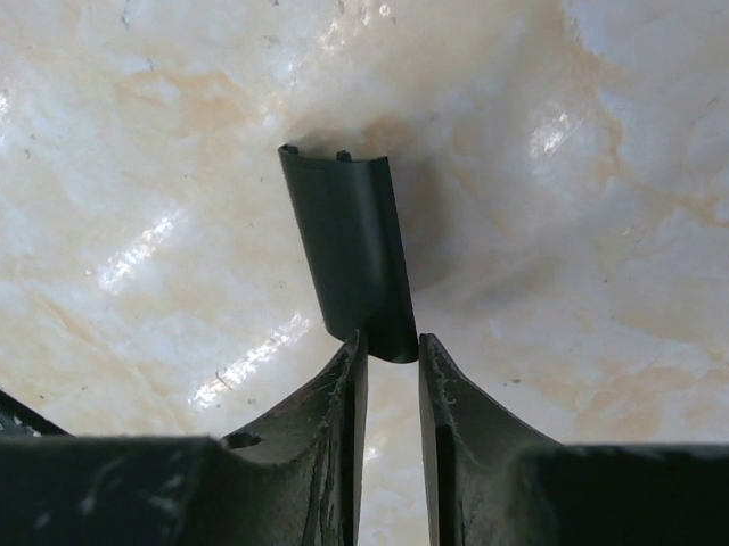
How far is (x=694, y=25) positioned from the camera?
0.349 ft

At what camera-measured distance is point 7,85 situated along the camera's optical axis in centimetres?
15.0

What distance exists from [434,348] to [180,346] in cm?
11.1

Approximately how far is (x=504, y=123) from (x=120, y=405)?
0.195 metres

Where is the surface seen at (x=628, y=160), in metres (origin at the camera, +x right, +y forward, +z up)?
(0.070, 0.125, 0.030)

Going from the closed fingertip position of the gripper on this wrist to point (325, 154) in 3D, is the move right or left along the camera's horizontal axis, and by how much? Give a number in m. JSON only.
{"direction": "left", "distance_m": 0.020}

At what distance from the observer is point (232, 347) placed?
18.9 centimetres

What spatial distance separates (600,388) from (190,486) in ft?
0.534

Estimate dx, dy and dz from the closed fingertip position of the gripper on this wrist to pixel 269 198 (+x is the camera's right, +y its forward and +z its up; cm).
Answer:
(-3.8, 0.4, 4.4)

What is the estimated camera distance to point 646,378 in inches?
6.32

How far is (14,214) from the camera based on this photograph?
175 millimetres

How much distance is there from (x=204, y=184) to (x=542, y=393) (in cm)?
13.4

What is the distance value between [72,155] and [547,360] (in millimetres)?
166

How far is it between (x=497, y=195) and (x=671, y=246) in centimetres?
5.3

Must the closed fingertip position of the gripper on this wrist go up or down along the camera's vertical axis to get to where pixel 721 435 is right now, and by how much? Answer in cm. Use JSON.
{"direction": "down", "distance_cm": 3.8}

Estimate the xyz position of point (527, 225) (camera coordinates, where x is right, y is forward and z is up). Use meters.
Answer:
(0.048, 0.140, 0.014)

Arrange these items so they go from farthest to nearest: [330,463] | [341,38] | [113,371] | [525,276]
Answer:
[113,371] → [525,276] → [341,38] → [330,463]

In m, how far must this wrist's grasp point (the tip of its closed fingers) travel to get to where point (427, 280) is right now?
0.024

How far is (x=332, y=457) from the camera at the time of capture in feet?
0.284

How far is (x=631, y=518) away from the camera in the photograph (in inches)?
1.18

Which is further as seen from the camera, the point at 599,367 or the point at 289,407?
the point at 599,367

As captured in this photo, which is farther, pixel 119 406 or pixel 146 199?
pixel 119 406

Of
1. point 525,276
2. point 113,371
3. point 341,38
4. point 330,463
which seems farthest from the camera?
point 113,371

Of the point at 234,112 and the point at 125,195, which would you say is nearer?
the point at 234,112

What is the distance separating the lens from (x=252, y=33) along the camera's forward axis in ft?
0.420

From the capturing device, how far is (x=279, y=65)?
0.131 m

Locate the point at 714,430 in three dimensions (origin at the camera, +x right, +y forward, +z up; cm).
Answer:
(12.7, 16.7, -5.7)
